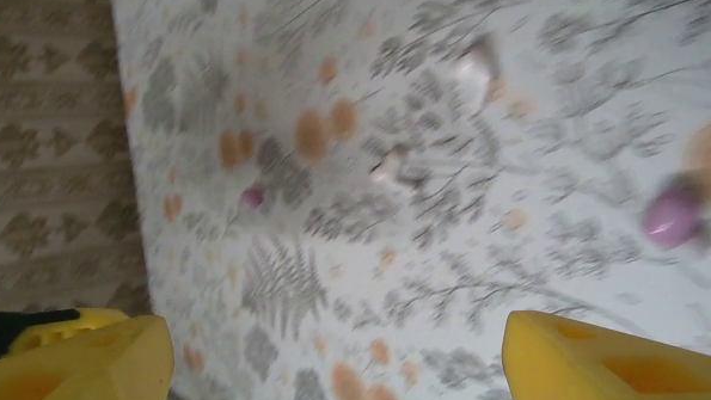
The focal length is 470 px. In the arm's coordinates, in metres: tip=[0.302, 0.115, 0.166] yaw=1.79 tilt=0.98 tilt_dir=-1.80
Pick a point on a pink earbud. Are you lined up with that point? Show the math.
Pink earbud: at (672, 214)
Spot straight below the gripper: (640, 224)
Gap right in the picture ≈ 0.013 m
Gap up in the picture ≈ 0.006 m
Picture right, in the arm's axes = (cos(yaw), sin(yaw)) = (cos(1.79), sin(1.79)) = (-0.217, 0.976)
Picture up, in the arm's axes = (-sin(yaw), cos(yaw)) = (-0.976, -0.217)
Move = gap right × picture right + gap up × picture up = 0.013 × (-0.217, 0.976) + 0.006 × (-0.976, -0.217) = (-0.009, 0.011) m
New position = tip + move = (0.302, 0.115) + (-0.009, 0.011) = (0.293, 0.126) m
Length of the move = √((-0.009)² + 0.011²) = 0.014 m
Lined up (within 0.02 m)? 0.014 < 0.02, so yes
